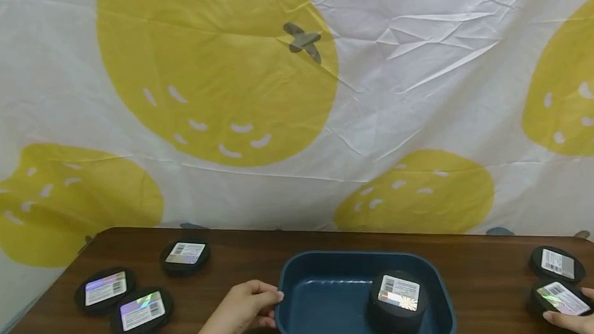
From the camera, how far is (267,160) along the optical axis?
0.53 meters

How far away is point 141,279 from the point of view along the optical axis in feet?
1.84

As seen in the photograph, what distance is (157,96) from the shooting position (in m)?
0.48

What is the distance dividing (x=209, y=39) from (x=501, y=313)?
0.61m

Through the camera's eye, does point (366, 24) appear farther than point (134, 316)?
No

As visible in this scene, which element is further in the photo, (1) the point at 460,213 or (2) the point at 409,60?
(1) the point at 460,213

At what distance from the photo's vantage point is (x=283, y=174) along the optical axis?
54.5cm

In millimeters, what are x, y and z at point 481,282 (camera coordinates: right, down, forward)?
(318, 221, 547)

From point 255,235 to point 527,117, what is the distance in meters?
0.55

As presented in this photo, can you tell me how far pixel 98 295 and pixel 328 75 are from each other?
502mm

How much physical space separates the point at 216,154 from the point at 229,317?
257 millimetres

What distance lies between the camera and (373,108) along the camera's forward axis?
464mm

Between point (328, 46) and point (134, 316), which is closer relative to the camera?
point (328, 46)

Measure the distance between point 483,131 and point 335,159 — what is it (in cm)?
24.2

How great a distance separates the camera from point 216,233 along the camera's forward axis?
691mm

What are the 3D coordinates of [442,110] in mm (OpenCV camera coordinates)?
(214, -92, 460)

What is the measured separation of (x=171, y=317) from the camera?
1.684ft

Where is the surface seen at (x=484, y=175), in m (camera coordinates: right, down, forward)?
(0.326, 0.017, 0.545)

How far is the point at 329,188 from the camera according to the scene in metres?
0.56

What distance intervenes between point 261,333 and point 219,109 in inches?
14.02

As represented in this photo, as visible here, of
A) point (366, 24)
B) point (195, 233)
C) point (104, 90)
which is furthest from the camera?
point (195, 233)

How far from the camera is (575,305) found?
0.46 metres

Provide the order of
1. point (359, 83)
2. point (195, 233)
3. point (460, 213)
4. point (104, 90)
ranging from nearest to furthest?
point (359, 83)
point (104, 90)
point (460, 213)
point (195, 233)
